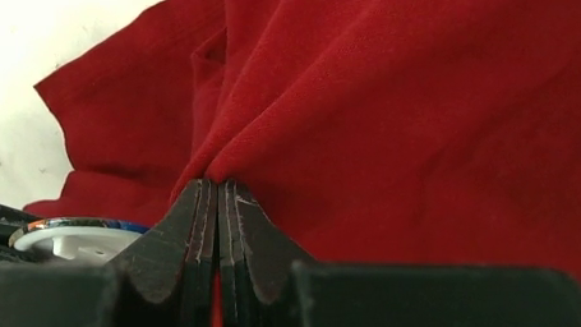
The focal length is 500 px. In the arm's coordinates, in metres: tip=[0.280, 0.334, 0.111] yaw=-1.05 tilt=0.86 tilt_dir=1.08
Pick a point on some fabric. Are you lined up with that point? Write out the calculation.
Fabric: pixel (396, 55)
Going straight down, the gripper lands at: (209, 168)
Gap right in the image ≈ 0.046 m
Gap up in the image ≈ 0.034 m
Image right, in the arm's axes = (cos(yaw), sin(yaw)) = (cos(-1.05), sin(-1.05)) = (0.498, -0.867)
Image up, in the arm's axes = (-sin(yaw), cos(yaw)) = (0.867, 0.498)
Move = gap right * image right + gap up * image up = 0.046 * (0.498, -0.867) + 0.034 * (0.867, 0.498) = (0.052, -0.023) m
Goal = tip + move = (0.280, 0.334) + (0.052, -0.023) = (0.332, 0.311) m
Length of the move = sqrt(0.052^2 + (-0.023)^2) = 0.057 m
Lined up (within 0.02 m)? 0.057 >= 0.02, so no
